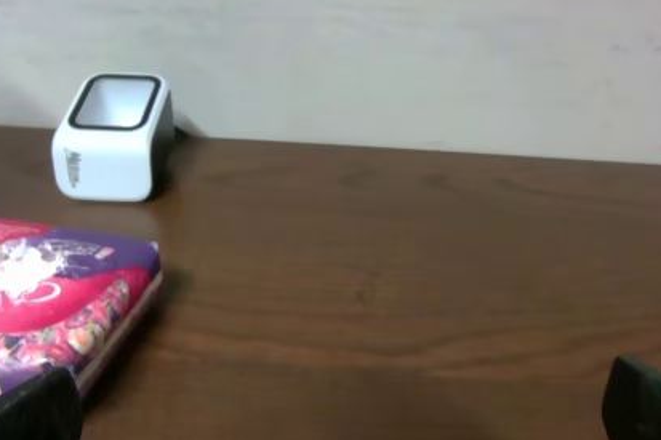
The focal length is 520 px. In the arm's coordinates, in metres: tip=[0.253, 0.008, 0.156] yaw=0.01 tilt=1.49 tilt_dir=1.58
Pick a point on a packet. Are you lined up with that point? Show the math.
Packet: at (15, 303)
Spot straight below the gripper: below the picture
Offset right in the picture ≈ -0.168 m
Offset up in the picture ≈ 0.151 m
Picture right, in the arm's axes = (cos(yaw), sin(yaw)) = (cos(0.01), sin(0.01)) = (1.000, 0.010)
Picture up, in the arm's axes = (-sin(yaw), cos(yaw)) = (-0.010, 1.000)
Move = offset right × picture right + offset up × picture up = -0.168 × (1.000, 0.010) + 0.151 × (-0.010, 1.000) = (-0.170, 0.149) m
Target = tip + move = (0.253, 0.008) + (-0.170, 0.149) = (0.083, 0.157) m
Distance to move = √((-0.170)² + 0.149²) = 0.226 m
Lined up (within 0.02 m)? 0.226 ≥ 0.02, so no
